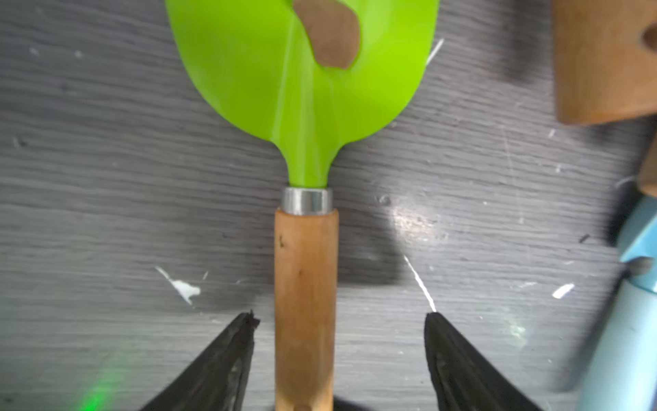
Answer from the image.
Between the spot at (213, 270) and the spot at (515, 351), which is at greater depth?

the spot at (515, 351)

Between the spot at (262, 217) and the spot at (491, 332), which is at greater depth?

the spot at (491, 332)

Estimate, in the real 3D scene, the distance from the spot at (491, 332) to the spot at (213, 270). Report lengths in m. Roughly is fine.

roughly 0.15 meters

